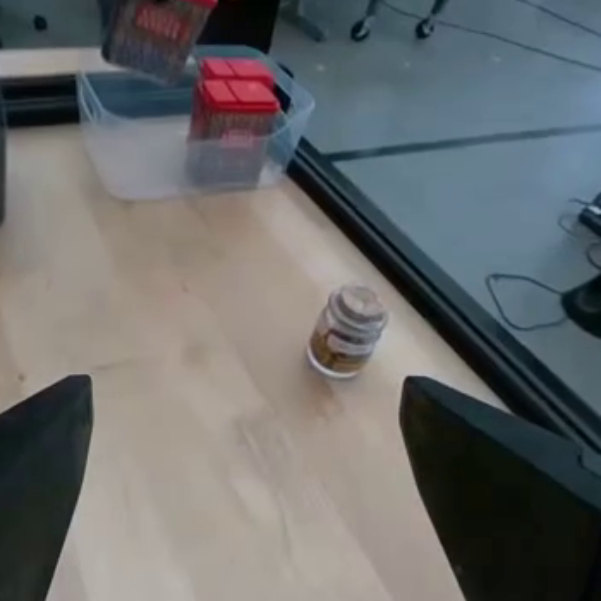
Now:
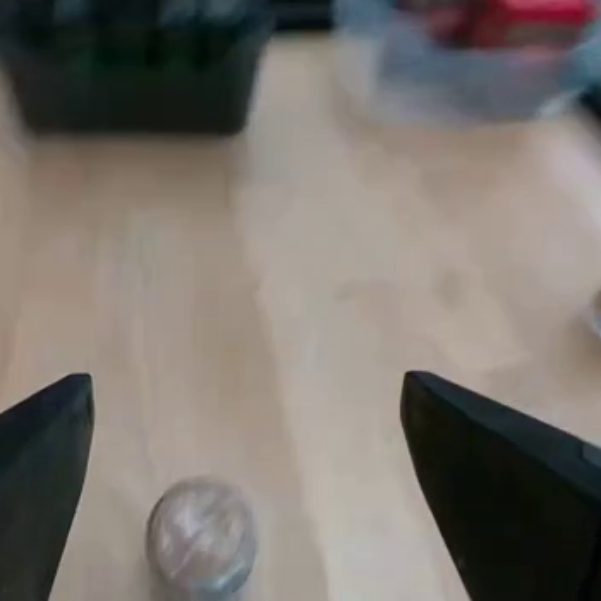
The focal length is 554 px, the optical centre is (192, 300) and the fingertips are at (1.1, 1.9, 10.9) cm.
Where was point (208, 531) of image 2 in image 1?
out of view
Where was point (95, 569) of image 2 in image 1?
out of view
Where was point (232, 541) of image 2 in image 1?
out of view
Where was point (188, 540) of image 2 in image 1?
out of view
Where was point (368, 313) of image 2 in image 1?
[128, 384]
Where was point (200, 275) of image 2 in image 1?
out of view
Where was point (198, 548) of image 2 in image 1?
out of view
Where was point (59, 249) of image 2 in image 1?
out of view
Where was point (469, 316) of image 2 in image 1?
[214, 374]
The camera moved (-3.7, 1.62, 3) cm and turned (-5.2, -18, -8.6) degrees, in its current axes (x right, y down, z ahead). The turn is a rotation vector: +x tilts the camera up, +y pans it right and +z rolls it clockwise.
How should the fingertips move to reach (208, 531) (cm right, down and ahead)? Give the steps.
Match in image 1: out of view, so can't triangulate
Estimated depth: about 18.8 cm
Right of the camera = (x - centre x) * depth / focal length = (208 - 192) * 18.8 / 554 = 0.5 cm
Down from the camera = (y - centre y) * depth / focal length = (531 - 300) * 18.8 / 554 = 7.8 cm
Offset = (right, down, depth) - fingertips = (0.5, 7.8, 18.8) - (1.1, 1.9, 10.9) = (-0.6, 5.9, 7.9) cm
If I closed now, would that point be between the fingertips? no
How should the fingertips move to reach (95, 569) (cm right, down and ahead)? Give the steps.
Match in image 1: out of view, so can't triangulate
Estimated depth: about 23.2 cm
Right of the camera = (x - centre x) * depth / focal length = (95 - 192) * 23.2 / 554 = -4.1 cm
Down from the camera = (y - centre y) * depth / focal length = (569 - 300) * 23.2 / 554 = 11.3 cm
Offset = (right, down, depth) - fingertips = (-4.1, 11.3, 23.2) - (1.1, 1.9, 10.9) = (-5.2, 9.4, 12.3) cm
If I closed now, would that point be between the fingertips? no
